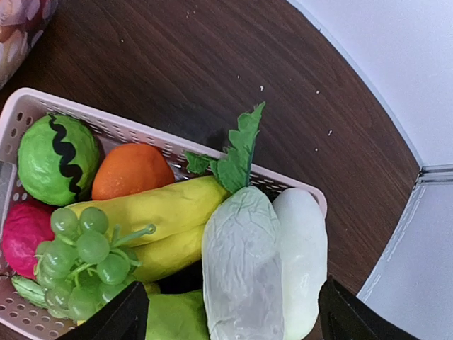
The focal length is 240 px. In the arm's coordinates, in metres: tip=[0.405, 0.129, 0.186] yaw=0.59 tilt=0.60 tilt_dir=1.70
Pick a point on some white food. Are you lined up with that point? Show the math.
White food: at (302, 248)
Going straight down, the gripper lands at: (215, 273)
Error right in the picture ≈ 0.065 m
Error up in the picture ≈ 0.006 m
Picture right, in the arm's axes = (cos(yaw), sin(yaw)) = (cos(0.59), sin(0.59)) = (0.831, 0.556)
Picture up, in the arm's axes = (-sin(yaw), cos(yaw)) = (-0.556, 0.831)
Move = error right · picture right + error up · picture up = 0.065 · (0.831, 0.556) + 0.006 · (-0.556, 0.831) = (0.051, 0.041) m
Target = tip + move = (0.405, 0.129) + (0.051, 0.041) = (0.456, 0.170) m
Length of the move = √(0.051² + 0.041²) = 0.065 m
Lined up (within 0.02 m)? 0.065 ≥ 0.02, so no
